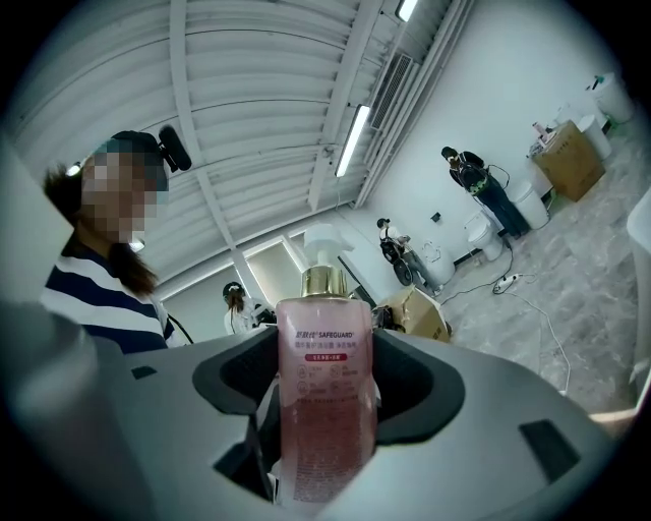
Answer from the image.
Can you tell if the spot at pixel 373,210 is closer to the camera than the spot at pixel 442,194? No.
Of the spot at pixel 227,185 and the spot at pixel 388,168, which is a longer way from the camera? The spot at pixel 388,168.
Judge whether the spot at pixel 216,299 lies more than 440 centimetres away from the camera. No.
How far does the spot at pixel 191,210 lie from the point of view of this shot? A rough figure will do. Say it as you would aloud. One hundred sixty-four centimetres.
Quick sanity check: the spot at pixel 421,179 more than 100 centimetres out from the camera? Yes.
